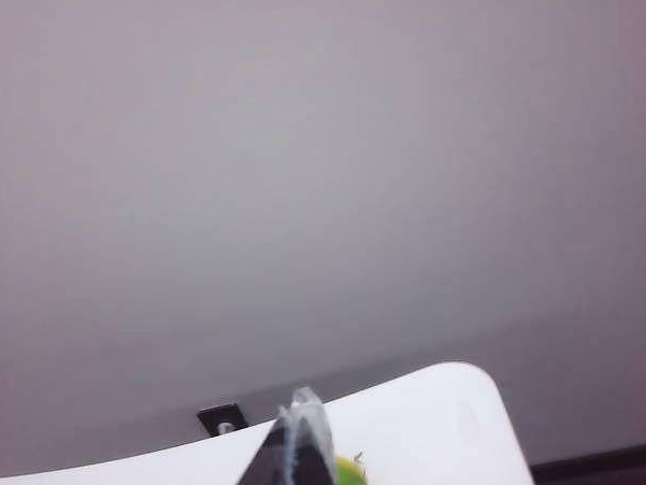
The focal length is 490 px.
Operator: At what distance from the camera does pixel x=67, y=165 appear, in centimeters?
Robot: 74.6 centimeters
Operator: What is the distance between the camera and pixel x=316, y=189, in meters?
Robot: 0.749 meters
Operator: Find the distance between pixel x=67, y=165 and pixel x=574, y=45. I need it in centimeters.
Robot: 73.5 centimeters
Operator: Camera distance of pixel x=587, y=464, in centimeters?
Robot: 105.3 centimeters
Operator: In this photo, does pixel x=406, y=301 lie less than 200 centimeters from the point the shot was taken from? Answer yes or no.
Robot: Yes
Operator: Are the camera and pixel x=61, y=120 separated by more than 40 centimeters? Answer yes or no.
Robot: Yes
